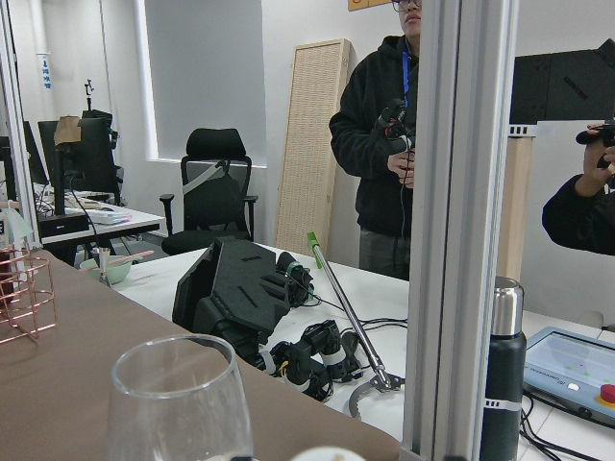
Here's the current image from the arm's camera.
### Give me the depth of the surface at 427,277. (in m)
0.370 m.

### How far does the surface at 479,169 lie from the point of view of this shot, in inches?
12.9 in.

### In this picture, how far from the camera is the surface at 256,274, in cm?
86.8 cm.

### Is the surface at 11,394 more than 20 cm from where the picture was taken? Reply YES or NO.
YES.

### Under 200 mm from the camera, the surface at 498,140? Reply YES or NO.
NO.

